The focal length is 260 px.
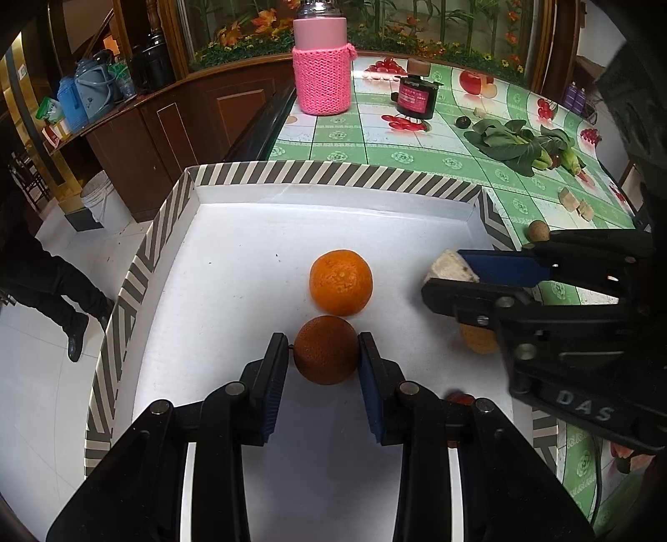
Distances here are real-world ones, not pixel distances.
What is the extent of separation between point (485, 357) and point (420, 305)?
0.053 m

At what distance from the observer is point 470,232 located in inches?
6.90

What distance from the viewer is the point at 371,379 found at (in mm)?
88

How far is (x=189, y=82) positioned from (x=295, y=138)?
3.472 feet

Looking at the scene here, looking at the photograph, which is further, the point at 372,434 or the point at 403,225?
the point at 403,225

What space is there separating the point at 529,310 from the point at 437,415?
5.0cm

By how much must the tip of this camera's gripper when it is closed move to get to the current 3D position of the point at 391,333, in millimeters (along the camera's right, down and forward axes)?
(38, -2, 4)

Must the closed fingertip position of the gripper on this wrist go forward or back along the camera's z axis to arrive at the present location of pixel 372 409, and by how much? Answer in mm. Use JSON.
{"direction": "back", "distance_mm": 50}

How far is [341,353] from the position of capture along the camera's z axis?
10.3cm

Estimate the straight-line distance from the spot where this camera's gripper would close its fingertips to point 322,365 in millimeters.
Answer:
30

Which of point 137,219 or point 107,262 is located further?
point 137,219

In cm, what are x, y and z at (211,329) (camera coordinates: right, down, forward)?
(-6.1, 3.1, 13.3)

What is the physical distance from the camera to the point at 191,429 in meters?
0.062

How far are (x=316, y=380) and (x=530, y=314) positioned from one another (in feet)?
0.289

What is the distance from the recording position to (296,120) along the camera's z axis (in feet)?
0.985

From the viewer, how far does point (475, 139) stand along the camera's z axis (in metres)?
0.268

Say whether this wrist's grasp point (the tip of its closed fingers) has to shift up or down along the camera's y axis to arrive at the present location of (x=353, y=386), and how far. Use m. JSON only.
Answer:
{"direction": "down", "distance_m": 0.022}

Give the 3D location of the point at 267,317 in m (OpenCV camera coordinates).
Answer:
(-0.030, 0.025, 0.138)

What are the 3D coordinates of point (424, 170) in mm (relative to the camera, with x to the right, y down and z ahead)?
(102, -102, 227)

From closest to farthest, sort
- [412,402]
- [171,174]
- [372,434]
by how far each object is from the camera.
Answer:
[412,402] < [372,434] < [171,174]

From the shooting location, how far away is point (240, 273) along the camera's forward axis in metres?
0.153

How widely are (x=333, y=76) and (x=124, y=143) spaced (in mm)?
1218

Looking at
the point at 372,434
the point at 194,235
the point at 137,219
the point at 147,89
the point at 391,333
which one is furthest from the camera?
the point at 137,219

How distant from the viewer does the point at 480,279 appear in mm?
124

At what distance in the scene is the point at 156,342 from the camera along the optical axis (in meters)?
0.124

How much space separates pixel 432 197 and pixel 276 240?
11.6 centimetres

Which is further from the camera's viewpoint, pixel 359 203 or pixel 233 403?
pixel 359 203
